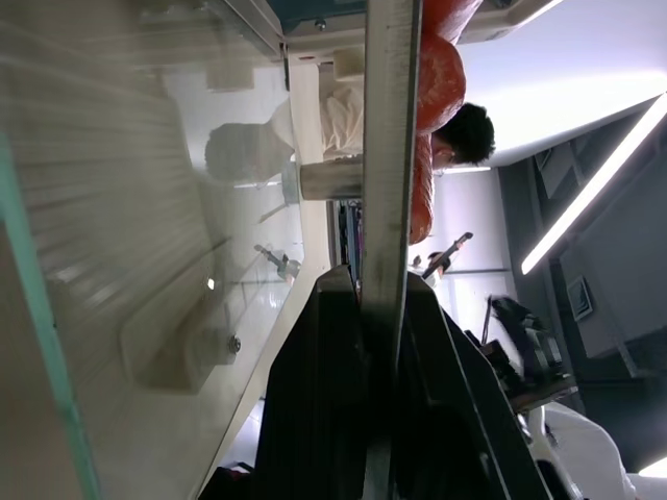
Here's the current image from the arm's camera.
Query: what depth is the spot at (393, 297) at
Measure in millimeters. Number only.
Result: 64
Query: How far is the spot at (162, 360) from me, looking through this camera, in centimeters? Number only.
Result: 11.3
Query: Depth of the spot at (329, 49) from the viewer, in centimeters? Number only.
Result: 29.2
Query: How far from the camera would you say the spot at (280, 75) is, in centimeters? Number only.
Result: 26.2
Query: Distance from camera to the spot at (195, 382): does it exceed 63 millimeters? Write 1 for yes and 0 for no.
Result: 1
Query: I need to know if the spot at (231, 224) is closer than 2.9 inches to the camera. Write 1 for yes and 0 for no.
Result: 0
